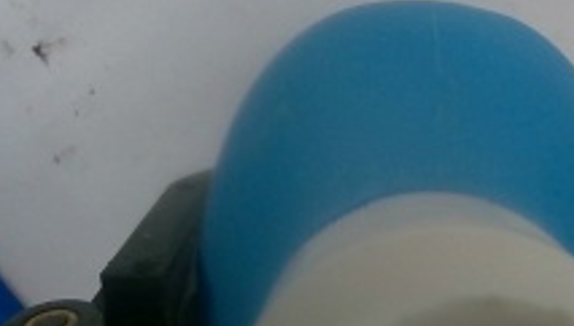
(1) Of the spot at column 144, row 278 and the spot at column 17, row 149, is the latter farther from the camera? True or false?
Solution: true
(2) Could you tell me how far apart the spot at column 144, row 278 and the spot at column 338, row 6 really are?
Solution: about 16.8 centimeters
(3) Estimate how far from the lens the spot at column 305, row 4 is.
Solution: about 22.2 centimeters
